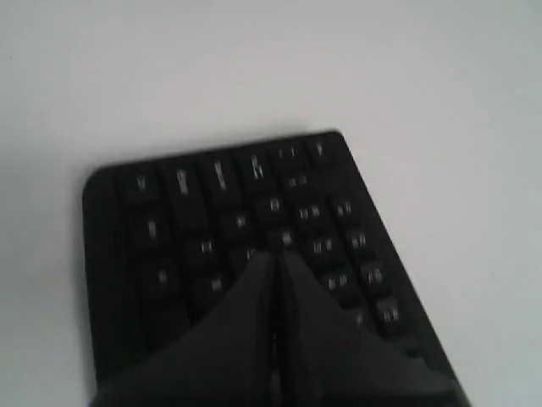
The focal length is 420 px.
<question>From the camera, how far is the point at <498, 217>? Use centimeters. Roughly is fine.</question>
<answer>26 cm</answer>
<question>Find the distance between the point at <342, 205> and the point at <403, 214>. Use centimeters. Roughly is fine.</question>
<answer>5 cm</answer>
<question>What's the camera's distance to the point at <403, 214>? Use centimeters. Roughly is fine.</question>
<answer>24 cm</answer>
